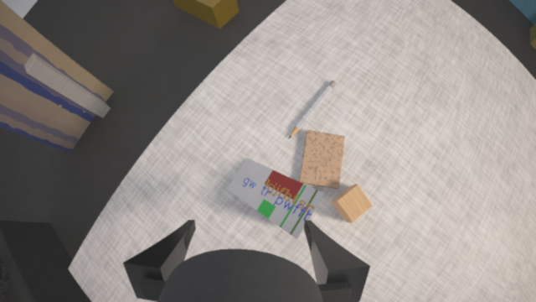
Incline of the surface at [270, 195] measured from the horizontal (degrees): 42
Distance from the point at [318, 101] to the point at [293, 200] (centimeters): 14
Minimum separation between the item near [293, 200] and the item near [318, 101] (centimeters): 4
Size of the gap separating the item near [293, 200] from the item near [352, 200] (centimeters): 2
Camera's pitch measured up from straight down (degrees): 14
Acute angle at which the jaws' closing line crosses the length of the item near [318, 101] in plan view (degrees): 50
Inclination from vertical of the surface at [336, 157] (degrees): 90
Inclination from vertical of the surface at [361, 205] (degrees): 90
